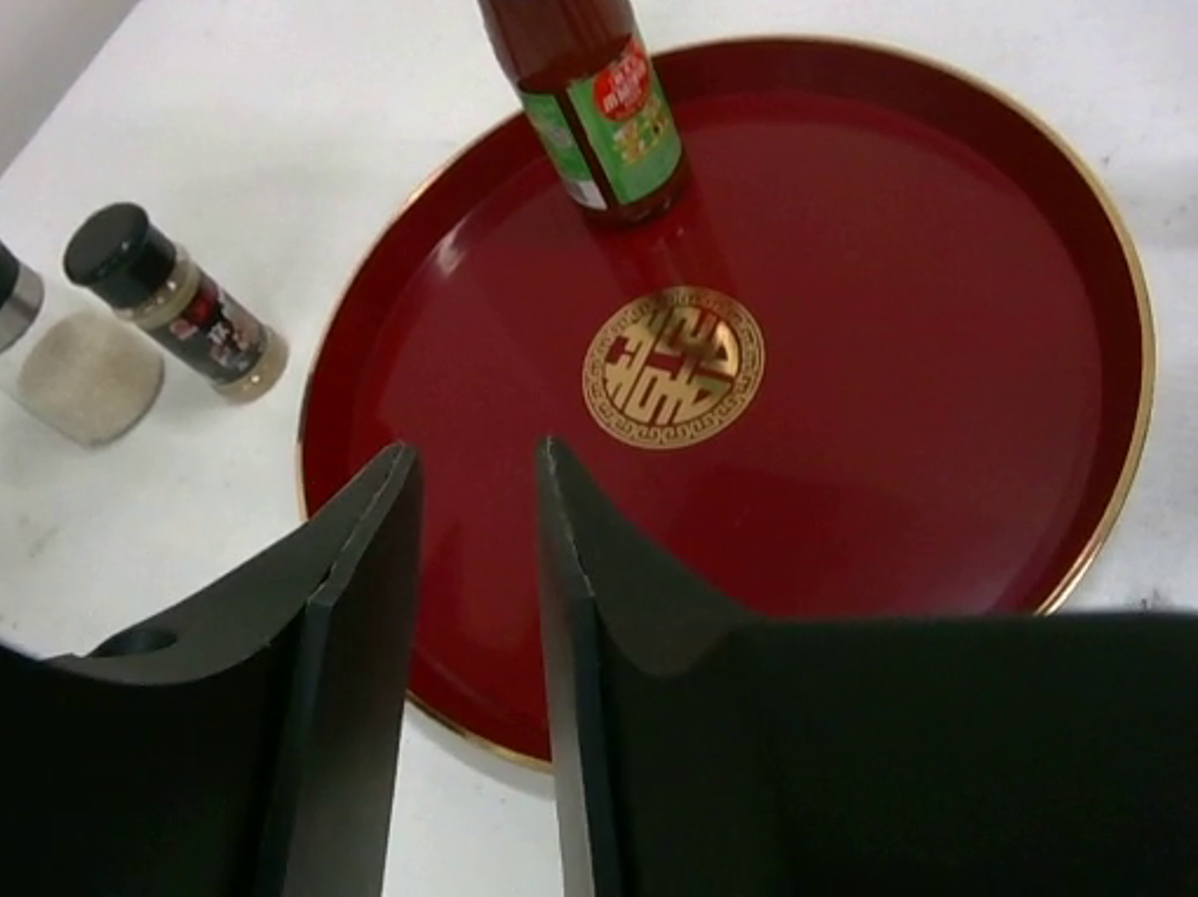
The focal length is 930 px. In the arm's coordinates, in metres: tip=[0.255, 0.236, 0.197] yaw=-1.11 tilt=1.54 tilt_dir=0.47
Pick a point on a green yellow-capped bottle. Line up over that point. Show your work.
Green yellow-capped bottle: pixel (562, 29)
Going straight down, the gripper lands at: (733, 735)
Offset right in the picture ~ 0.002 m
Offset up in the picture ~ 0.203 m
Picture right, in the arm's axes = (cos(yaw), sin(yaw)) = (cos(-1.11), sin(-1.11)) = (0.445, -0.896)
Picture up, in the arm's axes = (-sin(yaw), cos(yaw)) = (0.896, 0.445)
Move = offset right * picture right + offset up * picture up = 0.002 * (0.445, -0.896) + 0.203 * (0.896, 0.445) = (0.183, 0.089) m
Goal = tip + move = (0.255, 0.236) + (0.183, 0.089) = (0.438, 0.325) m
Length of the move = sqrt(0.183**2 + 0.089**2) = 0.203 m
Lined up before moving (within 0.02 m)? 0.203 >= 0.02, so no
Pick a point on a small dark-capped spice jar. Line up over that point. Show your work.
Small dark-capped spice jar: pixel (175, 306)
Going straight down, the gripper lands at: (733, 735)
Offset right in the picture ~ -0.192 m
Offset up in the picture ~ 0.178 m
Picture right, in the arm's axes = (cos(yaw), sin(yaw)) = (cos(-1.11), sin(-1.11)) = (0.445, -0.896)
Picture up, in the arm's axes = (-sin(yaw), cos(yaw)) = (0.896, 0.445)
Move = offset right * picture right + offset up * picture up = -0.192 * (0.445, -0.896) + 0.178 * (0.896, 0.445) = (0.074, 0.251) m
Goal = tip + move = (0.255, 0.236) + (0.074, 0.251) = (0.329, 0.487) m
Length of the move = sqrt(0.074**2 + 0.251**2) = 0.262 m
Lined up before moving (within 0.02 m)? 0.262 >= 0.02, so no
